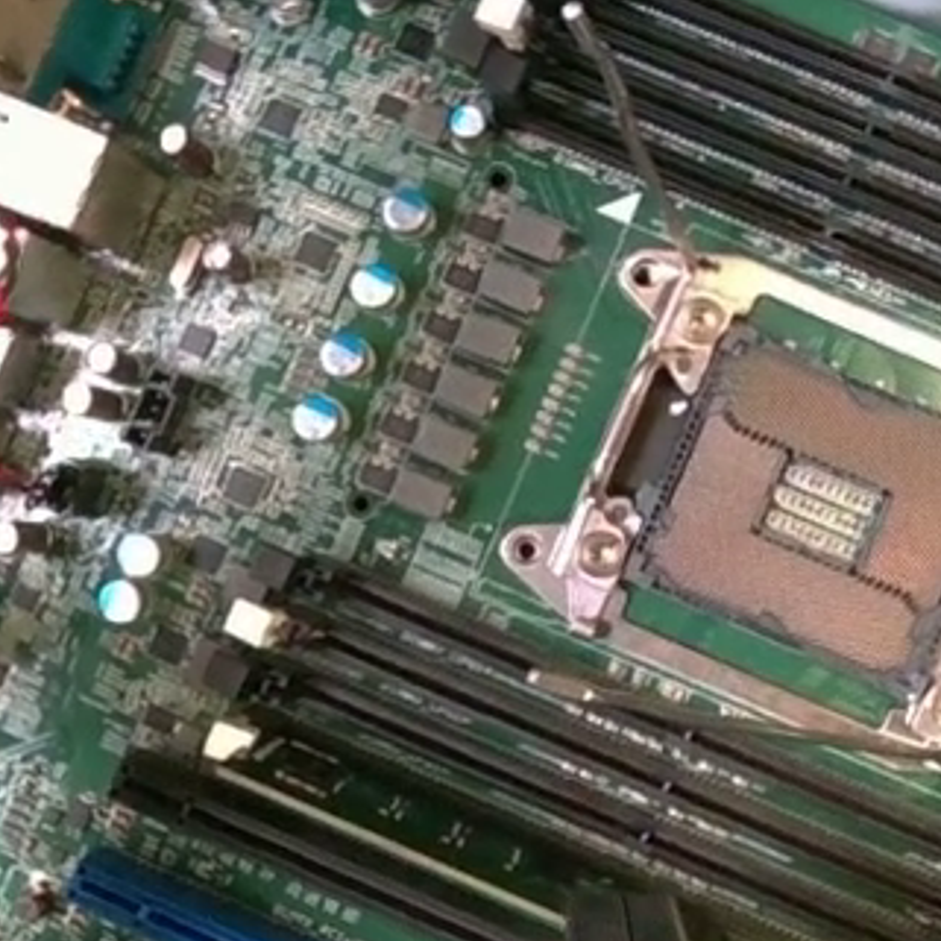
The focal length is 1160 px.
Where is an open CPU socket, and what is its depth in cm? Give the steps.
Location: (831, 505)
Edge pixels: (745, 705), (903, 326)
Size in the image = √((903 - 745)² + (705 - 326)²) = 411 px
Physical size ≈ 7.7 cm
Distance from the camera = focal length × physical size / size in the image = 1160 × 7.7 / 411 = 21.7 cm
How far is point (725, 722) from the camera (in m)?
0.213
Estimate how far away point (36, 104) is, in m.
0.208
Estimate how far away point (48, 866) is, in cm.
22.1
